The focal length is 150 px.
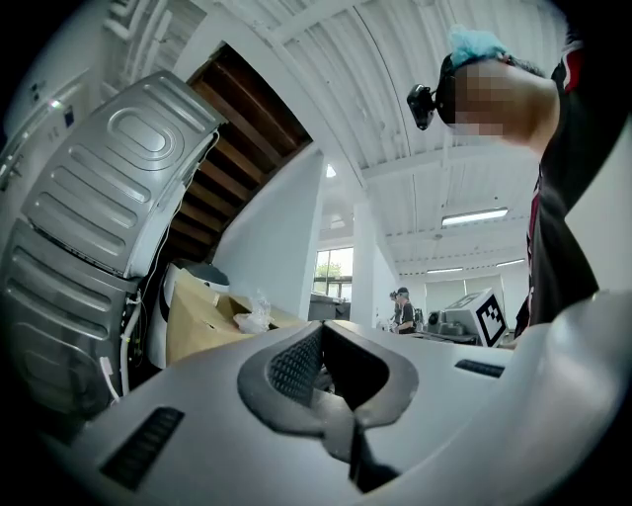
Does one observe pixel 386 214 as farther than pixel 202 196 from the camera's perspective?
Yes

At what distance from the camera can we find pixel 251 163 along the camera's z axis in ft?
4.612

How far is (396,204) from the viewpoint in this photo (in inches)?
89.91

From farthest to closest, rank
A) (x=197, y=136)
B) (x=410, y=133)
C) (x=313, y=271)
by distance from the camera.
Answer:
1. (x=410, y=133)
2. (x=313, y=271)
3. (x=197, y=136)

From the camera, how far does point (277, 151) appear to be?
1435mm

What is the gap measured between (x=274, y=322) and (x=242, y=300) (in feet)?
1.035

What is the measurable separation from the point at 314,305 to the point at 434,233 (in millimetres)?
2754

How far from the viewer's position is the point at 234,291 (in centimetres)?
132.7

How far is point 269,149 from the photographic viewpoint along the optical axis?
4.379 ft

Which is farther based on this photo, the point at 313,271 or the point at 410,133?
the point at 410,133

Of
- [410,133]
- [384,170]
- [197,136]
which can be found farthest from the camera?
[384,170]

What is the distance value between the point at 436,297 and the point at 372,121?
6073 mm

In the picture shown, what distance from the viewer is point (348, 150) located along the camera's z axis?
1371 mm

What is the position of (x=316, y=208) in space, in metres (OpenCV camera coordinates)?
(-0.006, -0.337, 1.142)

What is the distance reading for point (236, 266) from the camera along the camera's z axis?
4.845 feet

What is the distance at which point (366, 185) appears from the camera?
184.9cm

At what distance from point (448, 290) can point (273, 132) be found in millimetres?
6799

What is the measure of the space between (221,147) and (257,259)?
1.141m

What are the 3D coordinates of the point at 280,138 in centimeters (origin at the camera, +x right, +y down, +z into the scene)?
(-36.9, -113.9, 128.3)

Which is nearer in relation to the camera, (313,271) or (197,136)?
(197,136)

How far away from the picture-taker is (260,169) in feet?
4.963

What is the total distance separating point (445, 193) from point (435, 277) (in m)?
4.253

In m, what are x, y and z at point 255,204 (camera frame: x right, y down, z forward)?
(-0.812, -0.614, 1.823)
